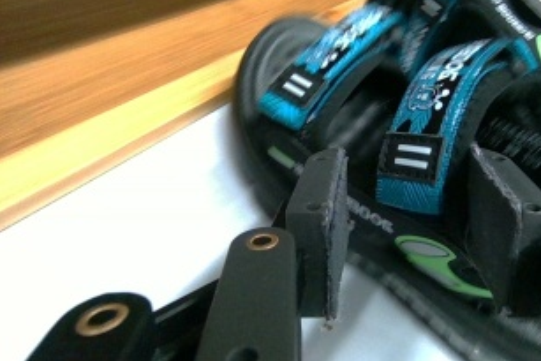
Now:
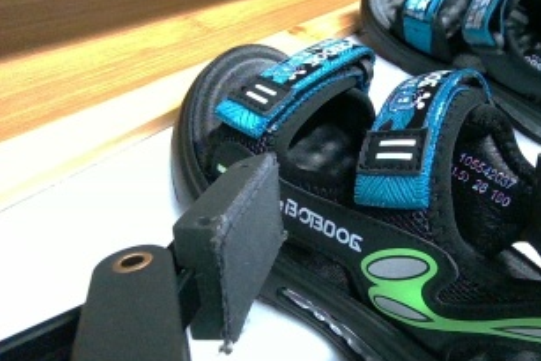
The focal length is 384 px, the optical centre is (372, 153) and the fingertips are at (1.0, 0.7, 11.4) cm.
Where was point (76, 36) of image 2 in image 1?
[137, 22]
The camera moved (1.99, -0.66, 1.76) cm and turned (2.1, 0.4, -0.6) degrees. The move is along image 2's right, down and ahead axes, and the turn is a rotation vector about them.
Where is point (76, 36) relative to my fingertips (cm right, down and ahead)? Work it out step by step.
In image 1: (137, 22)
Lens distortion: small
Without the rotation = (137, 22) rotated by (-2.1, -0.4, 0.6) degrees = (137, 35)
Shift in x = 137 - 76 = 61 px
Pixels from centre = 137 - 372 = -235 px
Depth = (focal length · move right - pixels from centre · move ahead) / shift = (384 · 1.99 - (-235) · 1.76) / 61 = (764.16 - (-413.6)) / 61 = 1177.76 / 61 = 19.3 cm
Right of the camera ≈ -15.0 cm
Down from the camera ≈ -6.0 cm
From the fingertips = (right, down, depth) - fingertips = (-15.0, -6.0, 19.3) - (1.0, 0.7, 11.4) = (-16.0, -6.7, 7.9) cm
Would the fingertips close on that exact spot? no
